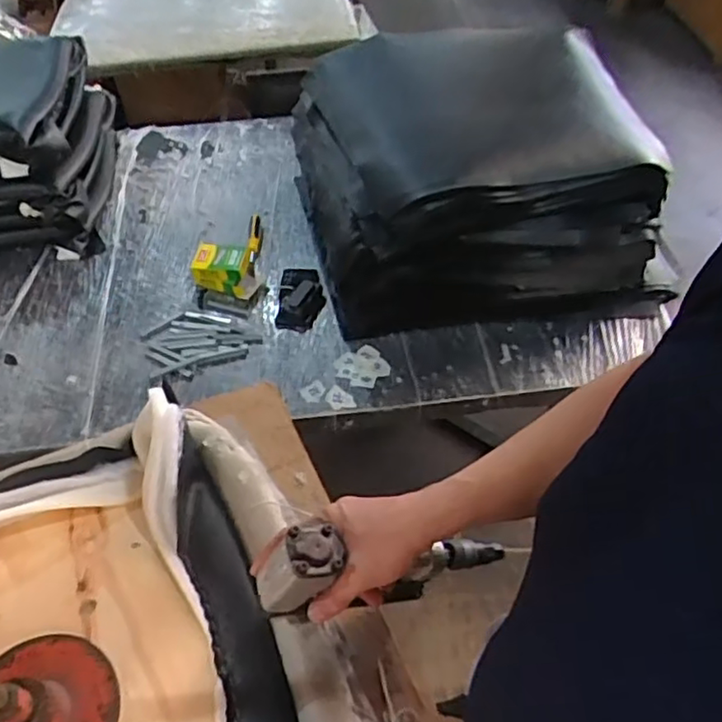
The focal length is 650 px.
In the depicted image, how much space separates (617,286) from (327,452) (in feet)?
2.996

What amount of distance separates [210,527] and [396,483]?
4.096ft

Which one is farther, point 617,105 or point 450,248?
point 617,105

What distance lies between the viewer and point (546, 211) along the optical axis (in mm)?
1123

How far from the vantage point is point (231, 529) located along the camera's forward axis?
72.0cm

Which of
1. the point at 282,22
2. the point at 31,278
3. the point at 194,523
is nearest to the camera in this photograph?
the point at 194,523

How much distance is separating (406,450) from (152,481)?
1233 millimetres

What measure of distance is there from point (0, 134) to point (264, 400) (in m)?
0.946

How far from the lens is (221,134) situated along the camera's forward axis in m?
1.766

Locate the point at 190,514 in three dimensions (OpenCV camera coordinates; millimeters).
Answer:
(-188, 169, 714)

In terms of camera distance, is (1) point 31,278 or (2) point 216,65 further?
(2) point 216,65

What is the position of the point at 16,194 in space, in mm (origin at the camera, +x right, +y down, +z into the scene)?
(-753, -365, 1419)

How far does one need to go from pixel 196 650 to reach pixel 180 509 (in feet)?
0.472

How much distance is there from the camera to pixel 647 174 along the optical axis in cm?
111.7

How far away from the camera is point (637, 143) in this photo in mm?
1194

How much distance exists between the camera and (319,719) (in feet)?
1.891

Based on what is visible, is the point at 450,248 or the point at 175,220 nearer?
the point at 450,248

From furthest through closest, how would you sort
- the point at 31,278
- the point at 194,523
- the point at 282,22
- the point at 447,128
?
the point at 282,22
the point at 31,278
the point at 447,128
the point at 194,523

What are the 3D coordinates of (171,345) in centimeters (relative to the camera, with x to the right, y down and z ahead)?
(-38.2, -3.1, 130.5)

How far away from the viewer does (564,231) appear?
1147 mm

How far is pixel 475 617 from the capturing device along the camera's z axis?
4.524 feet

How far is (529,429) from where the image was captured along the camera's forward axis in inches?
21.79

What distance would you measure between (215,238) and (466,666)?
1.060 metres
